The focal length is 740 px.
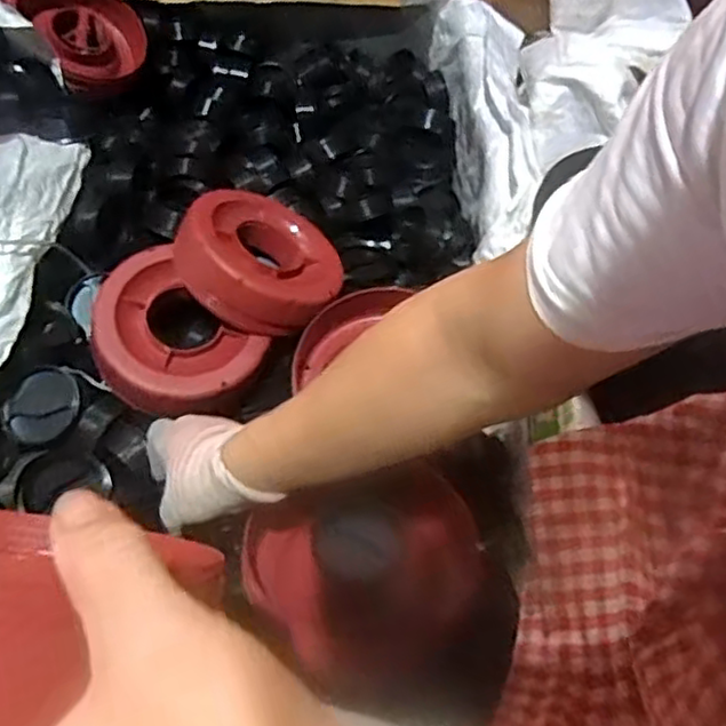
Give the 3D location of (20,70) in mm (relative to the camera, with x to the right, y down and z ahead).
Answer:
(-371, -316, 735)

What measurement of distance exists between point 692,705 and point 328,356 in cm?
41.1

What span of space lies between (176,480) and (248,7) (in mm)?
663

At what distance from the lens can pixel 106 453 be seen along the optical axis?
0.625 meters

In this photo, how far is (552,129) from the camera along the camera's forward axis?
697mm

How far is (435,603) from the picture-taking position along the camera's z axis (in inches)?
23.40

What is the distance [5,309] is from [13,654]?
479 mm

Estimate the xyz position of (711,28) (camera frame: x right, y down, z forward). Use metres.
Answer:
(0.113, -0.109, 0.235)

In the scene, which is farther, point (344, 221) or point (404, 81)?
point (404, 81)

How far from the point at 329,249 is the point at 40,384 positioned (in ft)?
0.961

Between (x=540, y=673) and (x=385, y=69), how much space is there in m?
0.756

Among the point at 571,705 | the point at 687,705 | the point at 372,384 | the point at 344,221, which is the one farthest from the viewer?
the point at 344,221

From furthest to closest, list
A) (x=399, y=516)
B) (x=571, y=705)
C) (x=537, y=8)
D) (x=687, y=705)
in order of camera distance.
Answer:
(x=537, y=8) > (x=399, y=516) > (x=571, y=705) > (x=687, y=705)

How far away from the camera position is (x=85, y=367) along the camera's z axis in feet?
2.223

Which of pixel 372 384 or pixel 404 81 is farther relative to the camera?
pixel 404 81

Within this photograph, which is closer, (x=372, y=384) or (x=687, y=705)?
(x=687, y=705)

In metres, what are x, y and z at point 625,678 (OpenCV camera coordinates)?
(0.138, 0.163, 0.443)

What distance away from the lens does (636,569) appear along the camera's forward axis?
47.2cm

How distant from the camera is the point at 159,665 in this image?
0.180 metres

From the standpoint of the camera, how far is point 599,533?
49.4 centimetres

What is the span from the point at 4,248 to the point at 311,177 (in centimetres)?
34.9

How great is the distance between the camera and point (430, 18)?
951mm

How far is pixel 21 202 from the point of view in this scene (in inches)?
25.20
